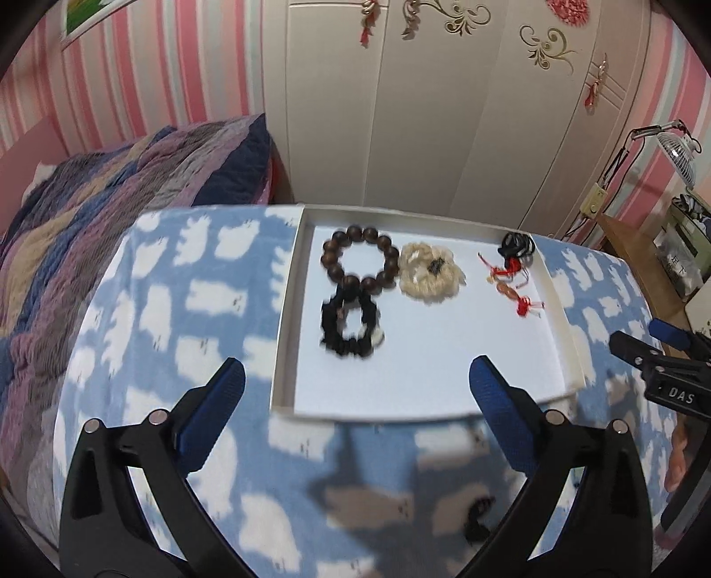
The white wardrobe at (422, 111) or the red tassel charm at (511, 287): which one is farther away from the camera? the white wardrobe
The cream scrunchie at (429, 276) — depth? around 29.7 centimeters
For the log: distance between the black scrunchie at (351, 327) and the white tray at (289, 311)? around 6.4 centimeters
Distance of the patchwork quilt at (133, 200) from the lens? around 69.2 centimeters
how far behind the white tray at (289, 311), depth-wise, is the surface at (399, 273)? around 4.2 centimeters
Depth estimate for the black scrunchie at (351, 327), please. around 27.5 centimeters
